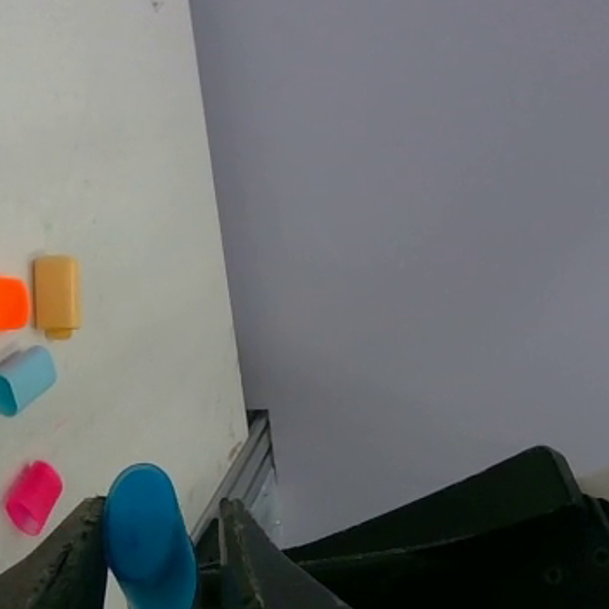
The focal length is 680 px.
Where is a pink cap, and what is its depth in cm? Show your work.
Position in the image: (35, 490)
Edges: (17, 526), (47, 466)
Size in pixels = √((47 - 17)² + (526 - 466)²) = 67 px
Real size ≈ 3.5 cm
Depth = focal length · real size / size in pixels = 680 · 3.5 / 67 = 35.5 cm
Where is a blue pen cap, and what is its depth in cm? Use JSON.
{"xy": [148, 543], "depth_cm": 13.6}
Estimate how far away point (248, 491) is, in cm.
72.9
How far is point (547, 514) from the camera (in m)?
0.19
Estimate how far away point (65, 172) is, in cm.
40.2
